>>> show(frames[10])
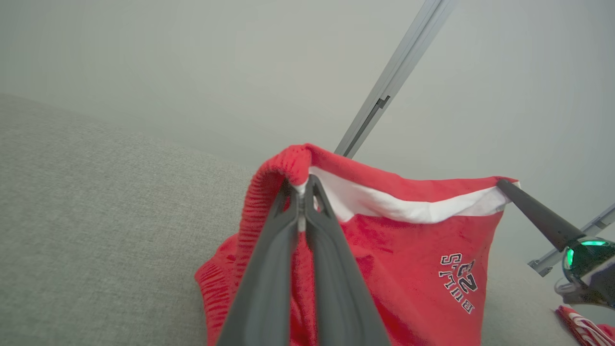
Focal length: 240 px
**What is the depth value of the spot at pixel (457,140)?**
26.1 inches

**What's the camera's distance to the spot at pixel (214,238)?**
8.1 inches

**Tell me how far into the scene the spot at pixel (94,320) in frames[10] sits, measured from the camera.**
5.0 inches

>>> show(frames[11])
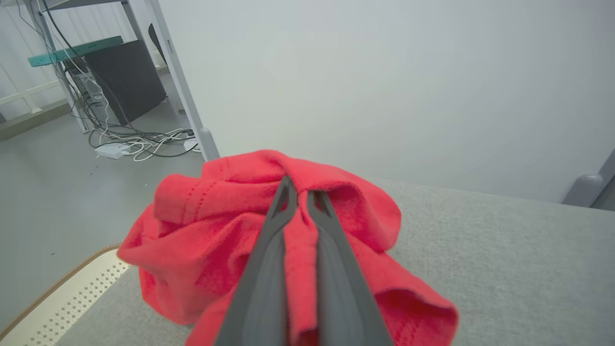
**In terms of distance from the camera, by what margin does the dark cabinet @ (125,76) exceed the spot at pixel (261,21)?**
35.7 inches

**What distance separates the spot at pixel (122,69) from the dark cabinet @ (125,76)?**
1.7 inches

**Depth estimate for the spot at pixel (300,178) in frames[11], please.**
3.6 inches

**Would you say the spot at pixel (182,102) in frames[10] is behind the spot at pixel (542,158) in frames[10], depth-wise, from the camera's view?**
no

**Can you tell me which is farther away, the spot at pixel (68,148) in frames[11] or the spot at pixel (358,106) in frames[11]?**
the spot at pixel (68,148) in frames[11]

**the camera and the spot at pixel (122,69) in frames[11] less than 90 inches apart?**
yes

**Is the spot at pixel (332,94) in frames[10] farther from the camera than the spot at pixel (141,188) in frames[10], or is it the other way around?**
the spot at pixel (332,94) in frames[10]

